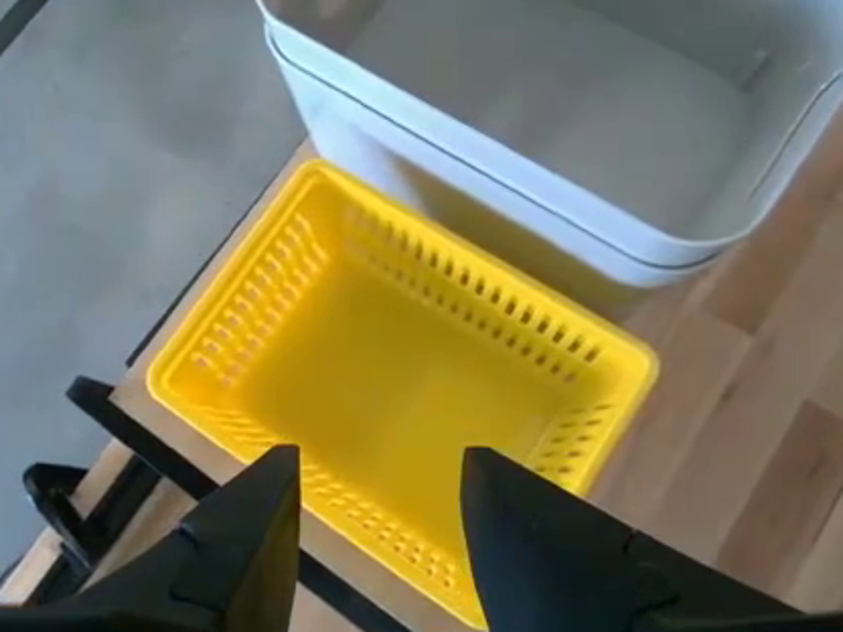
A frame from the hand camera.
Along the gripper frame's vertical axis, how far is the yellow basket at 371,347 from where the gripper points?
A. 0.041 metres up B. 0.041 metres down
B
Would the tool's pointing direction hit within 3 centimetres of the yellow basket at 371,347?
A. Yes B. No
B
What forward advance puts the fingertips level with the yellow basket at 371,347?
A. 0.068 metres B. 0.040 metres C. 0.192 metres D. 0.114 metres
C
